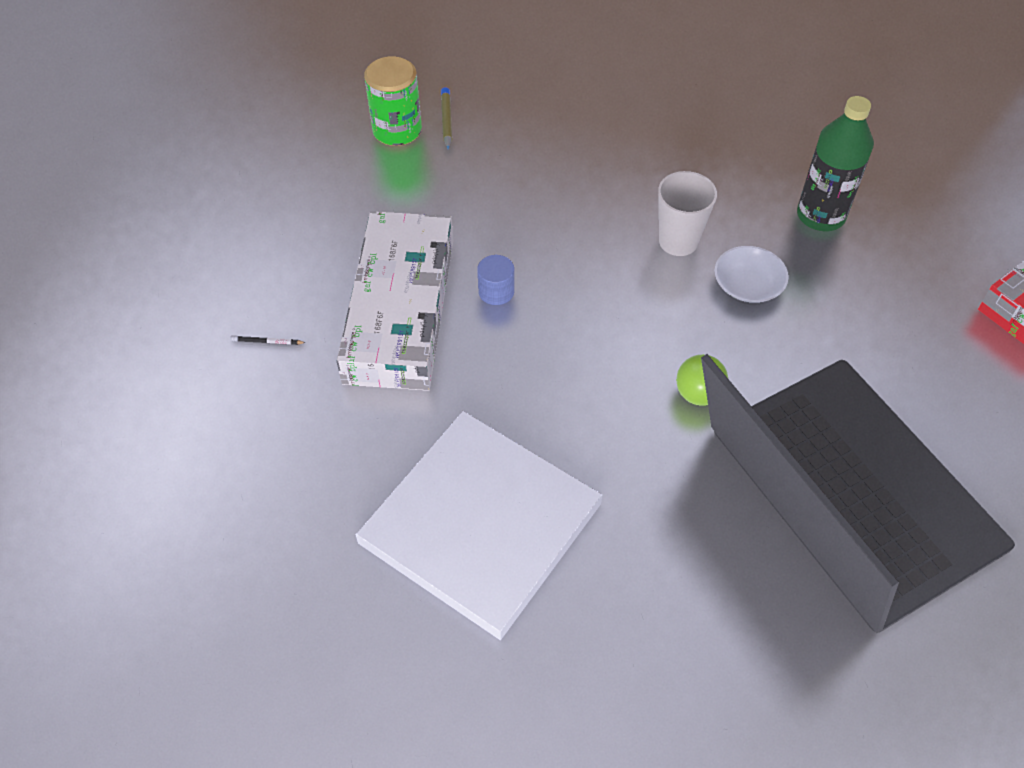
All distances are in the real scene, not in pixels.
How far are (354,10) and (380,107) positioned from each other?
0.34 metres

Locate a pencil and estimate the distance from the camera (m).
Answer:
(265,340), 1.356 m

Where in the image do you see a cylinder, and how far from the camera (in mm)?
[495, 279], 1358 mm

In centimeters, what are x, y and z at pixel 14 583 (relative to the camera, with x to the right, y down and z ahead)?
(-55.6, 22.3, 117.6)

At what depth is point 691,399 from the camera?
1.28 m

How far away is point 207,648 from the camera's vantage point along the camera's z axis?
1132mm

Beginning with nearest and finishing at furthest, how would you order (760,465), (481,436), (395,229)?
(760,465)
(481,436)
(395,229)

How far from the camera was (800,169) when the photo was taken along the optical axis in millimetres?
1534

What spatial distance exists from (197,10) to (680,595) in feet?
4.12

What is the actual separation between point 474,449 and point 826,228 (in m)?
0.60

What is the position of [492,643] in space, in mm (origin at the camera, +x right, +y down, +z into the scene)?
(-21, 280, 1133)

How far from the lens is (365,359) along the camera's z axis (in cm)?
128.3

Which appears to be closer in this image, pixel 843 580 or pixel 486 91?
pixel 843 580

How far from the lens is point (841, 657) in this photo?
3.683ft

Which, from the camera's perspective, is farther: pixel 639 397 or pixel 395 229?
pixel 395 229

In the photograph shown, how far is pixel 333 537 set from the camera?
1.21 metres

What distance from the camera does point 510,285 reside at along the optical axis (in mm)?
1374

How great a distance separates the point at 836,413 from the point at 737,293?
21.7 centimetres

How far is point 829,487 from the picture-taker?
122.5 cm
